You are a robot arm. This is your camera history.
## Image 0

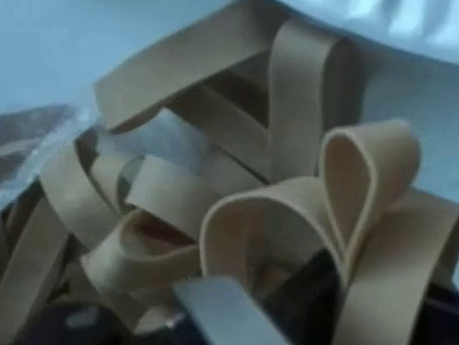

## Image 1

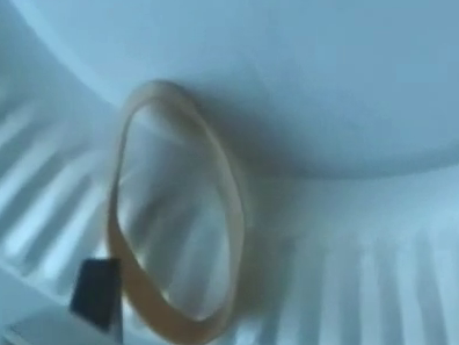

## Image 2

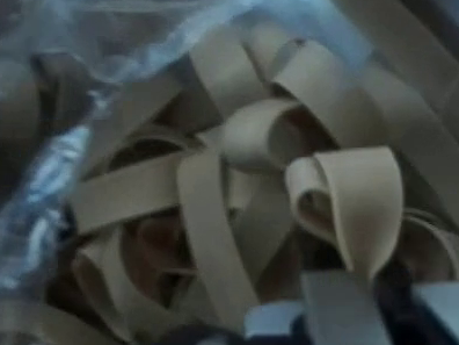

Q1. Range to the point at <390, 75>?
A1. About 21.1 centimetres

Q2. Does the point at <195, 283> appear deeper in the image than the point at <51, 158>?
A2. Yes

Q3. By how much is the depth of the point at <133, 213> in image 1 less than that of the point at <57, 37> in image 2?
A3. 7.0 centimetres

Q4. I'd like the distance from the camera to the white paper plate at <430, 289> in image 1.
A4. About 18.2 centimetres

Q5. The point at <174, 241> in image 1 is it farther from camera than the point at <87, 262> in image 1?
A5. Yes

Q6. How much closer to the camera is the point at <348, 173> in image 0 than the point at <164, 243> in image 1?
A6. 4.3 centimetres

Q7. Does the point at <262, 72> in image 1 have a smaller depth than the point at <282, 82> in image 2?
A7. Yes

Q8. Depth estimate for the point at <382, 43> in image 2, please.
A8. About 20.8 centimetres

